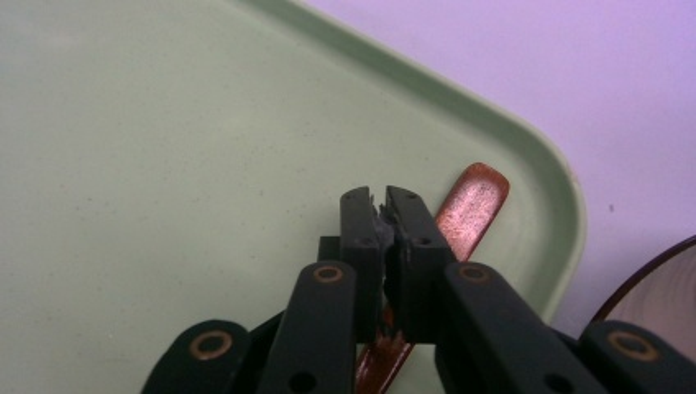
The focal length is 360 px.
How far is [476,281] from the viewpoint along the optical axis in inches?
2.58

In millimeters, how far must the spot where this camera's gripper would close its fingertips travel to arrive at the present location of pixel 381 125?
38

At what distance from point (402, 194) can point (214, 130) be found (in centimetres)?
7.9

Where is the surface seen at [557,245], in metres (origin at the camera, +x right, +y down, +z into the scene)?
(0.066, 0.015, 0.111)

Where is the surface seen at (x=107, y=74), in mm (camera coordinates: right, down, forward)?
(-96, -49, 141)

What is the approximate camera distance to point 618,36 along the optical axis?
147 mm

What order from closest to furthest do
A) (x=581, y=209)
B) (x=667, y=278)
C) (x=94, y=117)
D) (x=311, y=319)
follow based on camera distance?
(x=311, y=319) < (x=667, y=278) < (x=581, y=209) < (x=94, y=117)

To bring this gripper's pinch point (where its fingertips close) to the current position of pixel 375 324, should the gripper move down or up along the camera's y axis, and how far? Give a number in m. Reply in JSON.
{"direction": "down", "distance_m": 0.019}

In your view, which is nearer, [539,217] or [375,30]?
[539,217]

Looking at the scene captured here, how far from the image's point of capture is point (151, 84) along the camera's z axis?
5.49 inches

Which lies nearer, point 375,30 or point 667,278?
point 667,278

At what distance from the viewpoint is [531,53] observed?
0.475 feet

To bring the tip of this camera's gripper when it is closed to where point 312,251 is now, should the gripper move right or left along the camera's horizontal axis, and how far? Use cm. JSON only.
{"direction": "left", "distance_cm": 2.0}

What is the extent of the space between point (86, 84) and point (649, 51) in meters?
0.23

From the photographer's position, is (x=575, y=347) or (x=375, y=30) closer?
(x=575, y=347)

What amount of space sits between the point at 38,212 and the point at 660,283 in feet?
0.62

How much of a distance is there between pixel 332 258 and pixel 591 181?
4.09 inches

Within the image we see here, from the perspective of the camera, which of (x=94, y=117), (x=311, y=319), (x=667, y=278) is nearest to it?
(x=311, y=319)

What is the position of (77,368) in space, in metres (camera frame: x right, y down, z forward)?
(-0.082, 0.052, 0.108)

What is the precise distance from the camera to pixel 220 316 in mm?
112

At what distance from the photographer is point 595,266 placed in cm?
11.8

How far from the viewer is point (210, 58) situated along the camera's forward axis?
143mm

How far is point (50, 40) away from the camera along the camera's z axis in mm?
147

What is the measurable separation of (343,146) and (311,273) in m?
0.07

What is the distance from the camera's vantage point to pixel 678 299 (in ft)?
0.30

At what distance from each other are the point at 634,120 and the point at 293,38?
5.36 inches

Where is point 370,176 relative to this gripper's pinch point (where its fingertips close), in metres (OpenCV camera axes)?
(-0.001, -0.014, 0.013)
